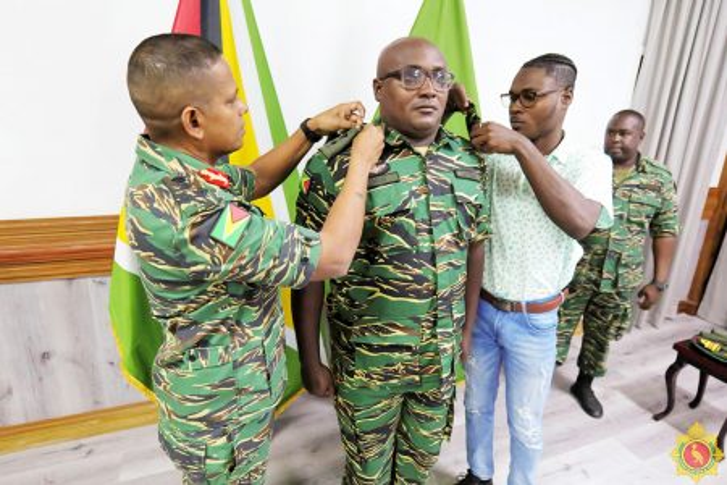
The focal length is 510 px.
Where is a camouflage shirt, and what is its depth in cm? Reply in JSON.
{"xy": [401, 259], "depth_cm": 133.3}
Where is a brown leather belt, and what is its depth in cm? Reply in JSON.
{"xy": [524, 306], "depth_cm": 153.5}
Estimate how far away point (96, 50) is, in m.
1.79
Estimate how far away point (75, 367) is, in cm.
204.9
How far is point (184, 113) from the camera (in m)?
1.03
